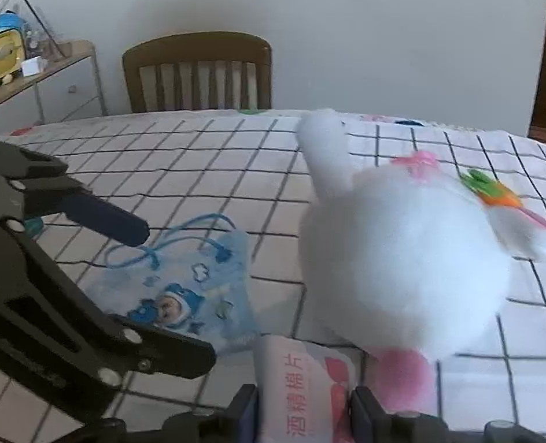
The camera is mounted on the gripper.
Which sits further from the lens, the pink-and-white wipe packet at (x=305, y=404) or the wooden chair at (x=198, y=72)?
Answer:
The farther one is the wooden chair.
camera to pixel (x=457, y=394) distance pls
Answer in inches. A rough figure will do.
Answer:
About 7 inches from the camera.
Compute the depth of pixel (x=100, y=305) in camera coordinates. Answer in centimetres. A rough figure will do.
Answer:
24 centimetres.
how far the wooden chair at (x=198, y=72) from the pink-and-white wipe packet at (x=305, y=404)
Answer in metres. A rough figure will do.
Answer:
My estimate is 1.11 metres.
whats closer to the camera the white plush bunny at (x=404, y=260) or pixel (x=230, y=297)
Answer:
The white plush bunny at (x=404, y=260) is closer.
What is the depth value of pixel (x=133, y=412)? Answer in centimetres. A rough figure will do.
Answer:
18 centimetres from the camera.
